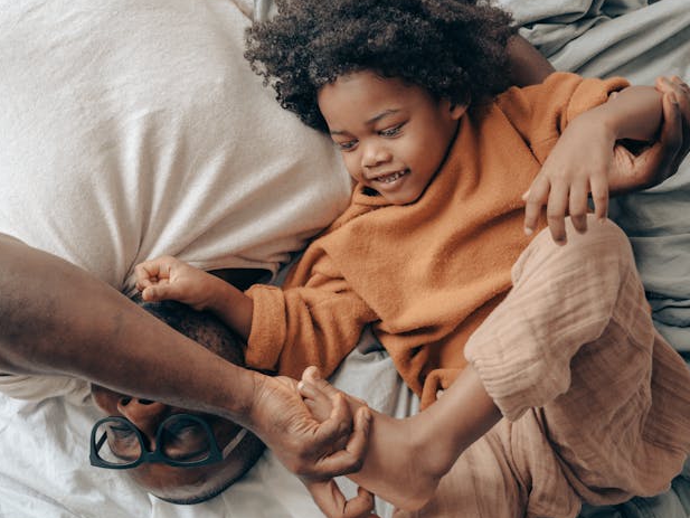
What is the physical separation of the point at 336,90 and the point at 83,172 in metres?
0.34

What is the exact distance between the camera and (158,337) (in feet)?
2.63

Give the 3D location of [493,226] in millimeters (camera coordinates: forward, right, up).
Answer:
(1034, 207, 45)

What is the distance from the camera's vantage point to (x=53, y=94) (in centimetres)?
89

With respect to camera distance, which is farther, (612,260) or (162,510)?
(162,510)

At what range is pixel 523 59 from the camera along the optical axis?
114 cm

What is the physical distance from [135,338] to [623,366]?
0.53 meters

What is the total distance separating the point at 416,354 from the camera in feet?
3.42

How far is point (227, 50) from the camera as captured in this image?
1.01 metres

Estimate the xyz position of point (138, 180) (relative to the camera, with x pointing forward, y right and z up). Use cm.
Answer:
(92, -26, 10)

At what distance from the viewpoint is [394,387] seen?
1.02 metres

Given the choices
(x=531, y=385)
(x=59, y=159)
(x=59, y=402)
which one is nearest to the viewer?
(x=531, y=385)

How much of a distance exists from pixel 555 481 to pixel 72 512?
65 centimetres

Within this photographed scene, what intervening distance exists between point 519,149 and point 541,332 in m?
0.37

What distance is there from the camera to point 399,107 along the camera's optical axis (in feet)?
3.18

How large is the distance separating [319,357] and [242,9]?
1.86 ft

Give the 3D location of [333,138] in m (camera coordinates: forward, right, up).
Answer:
(1.03, -0.02, 0.17)

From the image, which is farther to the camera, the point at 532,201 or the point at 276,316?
the point at 276,316

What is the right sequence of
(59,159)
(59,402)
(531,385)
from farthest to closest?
(59,402) > (59,159) > (531,385)

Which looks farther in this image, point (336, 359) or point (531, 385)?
point (336, 359)

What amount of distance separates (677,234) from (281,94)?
23.5 inches

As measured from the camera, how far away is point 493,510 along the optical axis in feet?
2.84

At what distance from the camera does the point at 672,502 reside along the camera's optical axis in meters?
1.03
